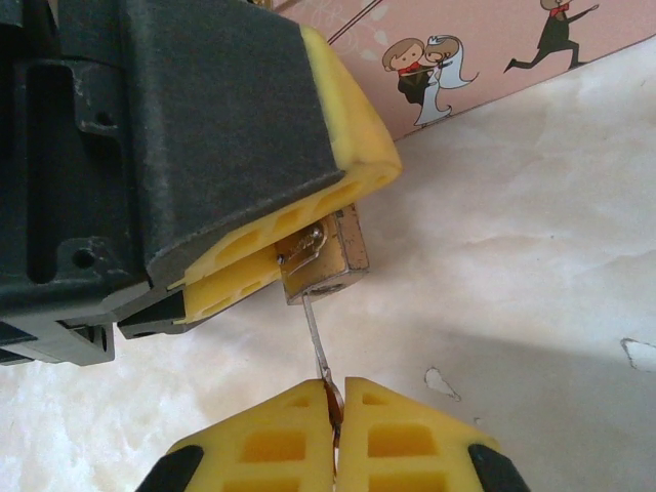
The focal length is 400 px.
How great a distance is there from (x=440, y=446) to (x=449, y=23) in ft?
0.388

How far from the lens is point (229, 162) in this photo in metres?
0.070

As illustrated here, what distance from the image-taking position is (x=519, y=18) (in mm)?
124

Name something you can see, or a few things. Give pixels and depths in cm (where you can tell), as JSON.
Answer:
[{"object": "small brass padlock", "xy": [343, 251], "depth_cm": 10.1}, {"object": "thin silvery key", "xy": [320, 343]}]

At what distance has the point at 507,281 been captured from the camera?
121 mm

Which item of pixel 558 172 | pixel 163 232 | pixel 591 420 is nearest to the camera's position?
pixel 163 232

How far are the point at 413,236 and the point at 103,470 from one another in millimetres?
158

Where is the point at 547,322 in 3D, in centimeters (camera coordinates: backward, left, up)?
(-11.1, -6.1, -2.0)

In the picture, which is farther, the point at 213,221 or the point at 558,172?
the point at 558,172

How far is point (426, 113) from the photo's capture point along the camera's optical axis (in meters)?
0.155

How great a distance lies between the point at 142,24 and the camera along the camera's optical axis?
0.072m

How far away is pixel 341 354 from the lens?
0.137 meters

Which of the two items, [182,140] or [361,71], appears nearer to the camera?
[182,140]

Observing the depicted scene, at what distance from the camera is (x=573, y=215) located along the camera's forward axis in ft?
0.392

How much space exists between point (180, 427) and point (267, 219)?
117 millimetres

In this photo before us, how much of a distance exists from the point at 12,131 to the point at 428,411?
0.273 feet

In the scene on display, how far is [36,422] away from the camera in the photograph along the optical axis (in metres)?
0.200

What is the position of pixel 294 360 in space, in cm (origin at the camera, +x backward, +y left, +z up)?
(-14.4, 1.2, -3.9)
